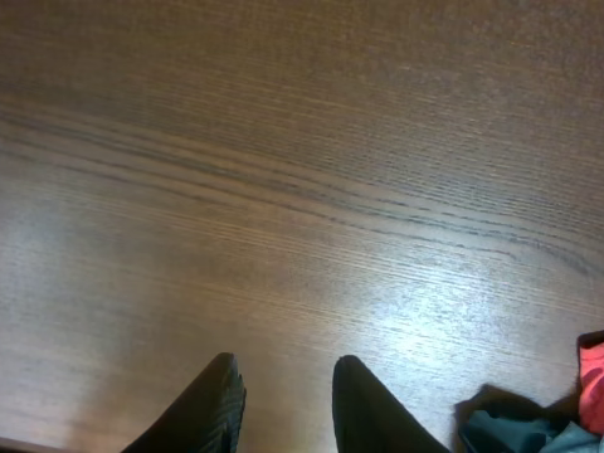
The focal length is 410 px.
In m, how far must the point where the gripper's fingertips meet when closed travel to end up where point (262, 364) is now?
0.23

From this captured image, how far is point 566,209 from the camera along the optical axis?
0.791 ft

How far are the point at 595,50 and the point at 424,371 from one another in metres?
0.22

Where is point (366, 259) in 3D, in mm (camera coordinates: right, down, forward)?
(41, 21, 263)

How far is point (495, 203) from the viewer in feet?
0.79

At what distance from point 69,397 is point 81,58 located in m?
0.28

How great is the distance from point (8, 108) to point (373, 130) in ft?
0.69

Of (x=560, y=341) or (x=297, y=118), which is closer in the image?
(x=297, y=118)

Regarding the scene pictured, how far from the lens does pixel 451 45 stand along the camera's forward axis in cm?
20.5

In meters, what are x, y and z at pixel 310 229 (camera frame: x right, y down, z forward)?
(0.005, 0.002, 0.255)

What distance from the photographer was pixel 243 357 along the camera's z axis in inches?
12.15

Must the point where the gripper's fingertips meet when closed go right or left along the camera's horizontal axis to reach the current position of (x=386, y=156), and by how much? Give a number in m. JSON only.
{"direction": "right", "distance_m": 0.052}

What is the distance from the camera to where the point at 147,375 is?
32.3 centimetres

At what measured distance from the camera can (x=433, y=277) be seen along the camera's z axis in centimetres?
26.7

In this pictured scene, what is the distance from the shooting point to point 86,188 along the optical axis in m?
0.25

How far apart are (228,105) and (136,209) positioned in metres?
0.09

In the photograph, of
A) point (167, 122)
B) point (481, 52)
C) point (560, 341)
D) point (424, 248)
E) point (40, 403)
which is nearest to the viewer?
point (481, 52)

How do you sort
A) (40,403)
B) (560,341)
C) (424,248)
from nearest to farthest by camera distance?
(424,248) < (560,341) < (40,403)

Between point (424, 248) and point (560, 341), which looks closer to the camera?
point (424, 248)

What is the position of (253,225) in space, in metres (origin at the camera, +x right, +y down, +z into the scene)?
(-0.031, 0.000, 0.256)

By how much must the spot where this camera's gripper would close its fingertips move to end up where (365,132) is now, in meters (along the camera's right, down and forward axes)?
(0.039, -0.086, 0.132)

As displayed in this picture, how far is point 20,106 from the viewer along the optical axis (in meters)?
0.23

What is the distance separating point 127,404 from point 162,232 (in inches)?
7.04

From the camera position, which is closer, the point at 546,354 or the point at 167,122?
the point at 167,122

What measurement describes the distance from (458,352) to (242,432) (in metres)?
0.19

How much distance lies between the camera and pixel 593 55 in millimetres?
204

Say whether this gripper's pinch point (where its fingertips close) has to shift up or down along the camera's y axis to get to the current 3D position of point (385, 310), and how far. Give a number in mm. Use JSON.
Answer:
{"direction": "down", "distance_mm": 22}
